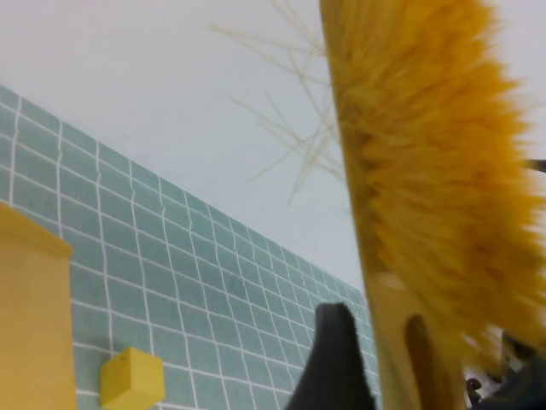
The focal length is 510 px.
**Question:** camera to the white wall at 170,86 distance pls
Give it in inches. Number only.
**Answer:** 24.4

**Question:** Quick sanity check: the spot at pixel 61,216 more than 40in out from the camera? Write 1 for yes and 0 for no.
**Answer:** 0

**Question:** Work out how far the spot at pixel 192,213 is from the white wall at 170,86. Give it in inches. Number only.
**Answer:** 7.5

